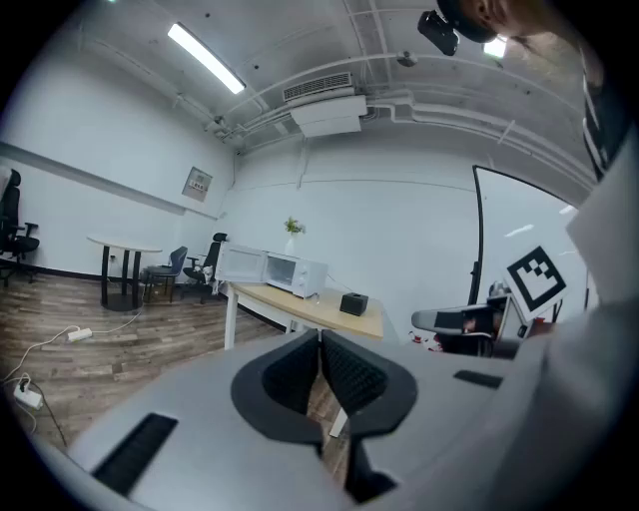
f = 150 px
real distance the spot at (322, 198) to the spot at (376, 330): 1.77 m
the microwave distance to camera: 1.38 m
